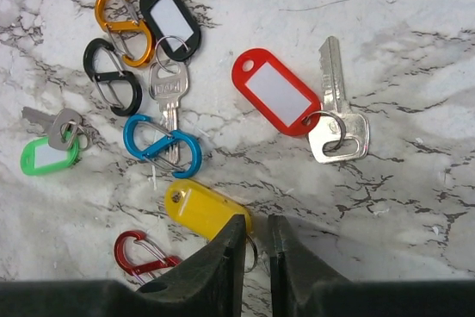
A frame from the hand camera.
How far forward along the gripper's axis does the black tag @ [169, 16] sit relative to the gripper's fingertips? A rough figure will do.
9 centimeters.
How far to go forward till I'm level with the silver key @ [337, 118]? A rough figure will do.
3 centimeters.
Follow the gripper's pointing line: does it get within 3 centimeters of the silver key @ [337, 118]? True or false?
False.
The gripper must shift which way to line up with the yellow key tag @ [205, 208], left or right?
Left.
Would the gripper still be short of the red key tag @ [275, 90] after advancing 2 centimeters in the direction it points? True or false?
True.
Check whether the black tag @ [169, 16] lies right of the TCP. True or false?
False.
